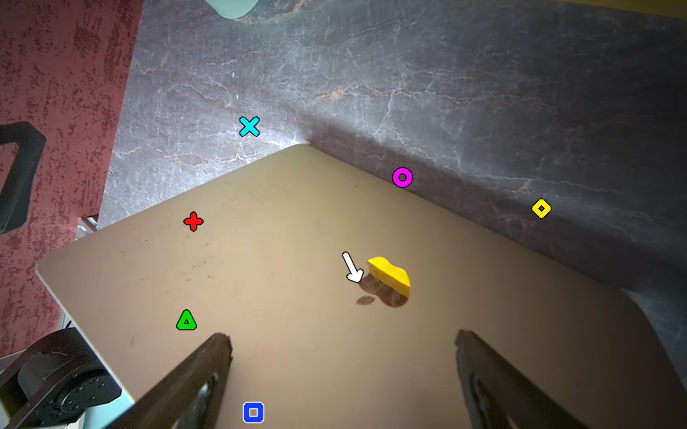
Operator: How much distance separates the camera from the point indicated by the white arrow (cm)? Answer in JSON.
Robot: {"value_cm": 14.2}
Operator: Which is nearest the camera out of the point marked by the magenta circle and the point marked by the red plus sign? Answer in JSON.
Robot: {"value": "point marked by the red plus sign"}
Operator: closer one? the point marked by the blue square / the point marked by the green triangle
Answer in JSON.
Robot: {"value": "point marked by the blue square"}
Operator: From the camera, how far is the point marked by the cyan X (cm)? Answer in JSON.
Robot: {"value_cm": 31.2}
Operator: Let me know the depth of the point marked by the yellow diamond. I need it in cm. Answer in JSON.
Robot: {"value_cm": 19.6}
